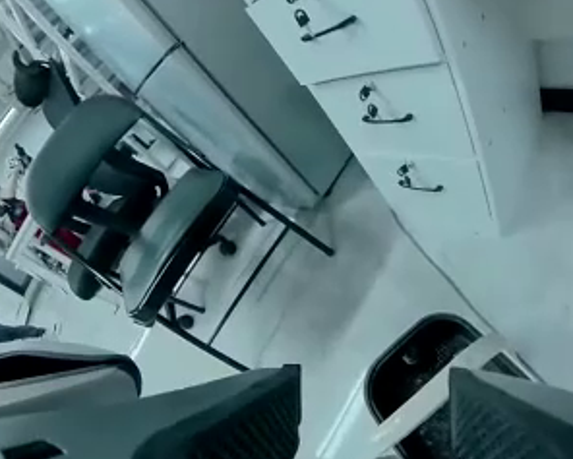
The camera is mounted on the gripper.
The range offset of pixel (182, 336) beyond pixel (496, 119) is 41.5 cm.
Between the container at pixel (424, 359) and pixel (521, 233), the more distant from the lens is pixel (521, 233).
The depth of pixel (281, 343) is 86.0 cm.
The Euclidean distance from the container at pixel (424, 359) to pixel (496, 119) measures 44.3 cm.
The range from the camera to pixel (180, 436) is 5.6 cm.
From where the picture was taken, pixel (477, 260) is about 58.4 cm away.
